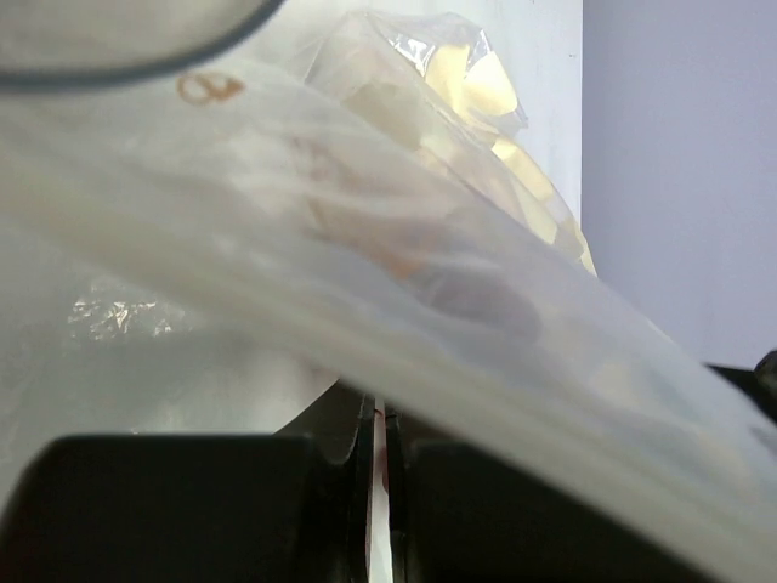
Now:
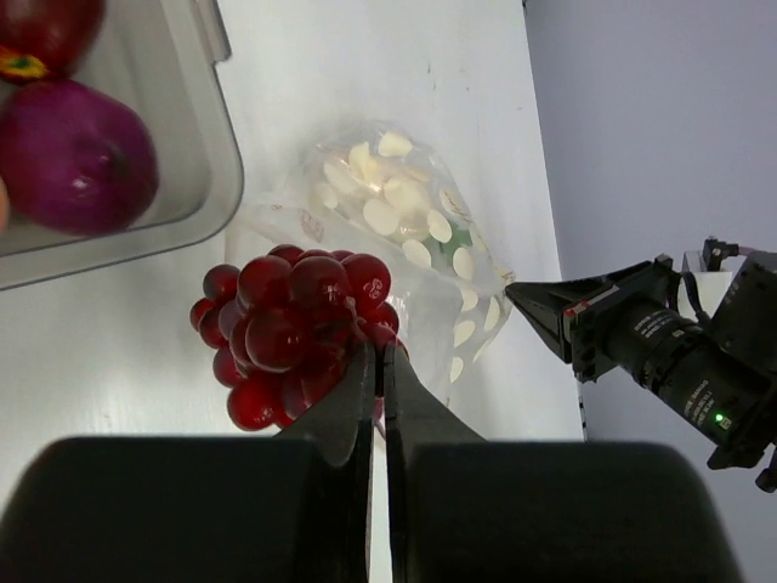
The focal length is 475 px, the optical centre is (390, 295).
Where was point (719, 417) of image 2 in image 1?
moved
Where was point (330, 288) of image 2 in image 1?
moved
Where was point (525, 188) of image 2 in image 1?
[569, 166]
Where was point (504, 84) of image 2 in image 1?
[565, 17]
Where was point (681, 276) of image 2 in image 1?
moved
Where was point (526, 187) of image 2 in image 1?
[570, 164]
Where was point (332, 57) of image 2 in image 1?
out of view
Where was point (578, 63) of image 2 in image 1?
[633, 18]
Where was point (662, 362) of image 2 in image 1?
moved
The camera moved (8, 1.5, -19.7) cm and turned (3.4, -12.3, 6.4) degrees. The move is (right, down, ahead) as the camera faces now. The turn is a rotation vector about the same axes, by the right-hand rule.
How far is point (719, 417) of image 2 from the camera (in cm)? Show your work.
Match in image 1: it moved, so can't triangulate
Estimated depth ≈ 28.6 cm
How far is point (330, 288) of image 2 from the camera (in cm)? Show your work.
Match in image 1: it moved, so can't triangulate
Estimated depth ≈ 15.4 cm
